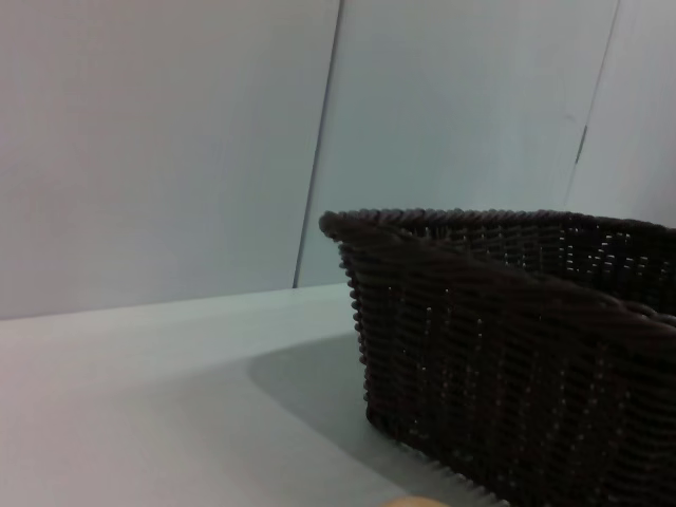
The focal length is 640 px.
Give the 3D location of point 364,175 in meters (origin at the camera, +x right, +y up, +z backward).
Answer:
(0.028, 0.066, -0.523)

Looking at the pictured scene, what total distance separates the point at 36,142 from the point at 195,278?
0.15m

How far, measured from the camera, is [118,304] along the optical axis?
435 mm

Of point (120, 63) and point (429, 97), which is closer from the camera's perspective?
point (120, 63)

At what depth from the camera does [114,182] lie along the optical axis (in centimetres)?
40.1

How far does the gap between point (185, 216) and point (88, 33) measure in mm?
130

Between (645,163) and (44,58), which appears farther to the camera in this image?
(645,163)

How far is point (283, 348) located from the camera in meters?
0.43

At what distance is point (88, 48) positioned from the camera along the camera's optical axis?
0.36 meters

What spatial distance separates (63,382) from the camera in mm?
340

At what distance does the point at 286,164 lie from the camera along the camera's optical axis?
1.563 feet

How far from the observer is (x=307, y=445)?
323mm

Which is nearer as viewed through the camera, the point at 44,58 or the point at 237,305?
the point at 44,58

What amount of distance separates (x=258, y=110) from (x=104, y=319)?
0.570ft

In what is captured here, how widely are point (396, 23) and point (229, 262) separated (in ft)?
0.72

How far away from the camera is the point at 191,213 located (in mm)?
443

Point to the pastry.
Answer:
(414,501)

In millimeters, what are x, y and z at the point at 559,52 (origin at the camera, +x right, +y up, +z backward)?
(219, 196, -623)
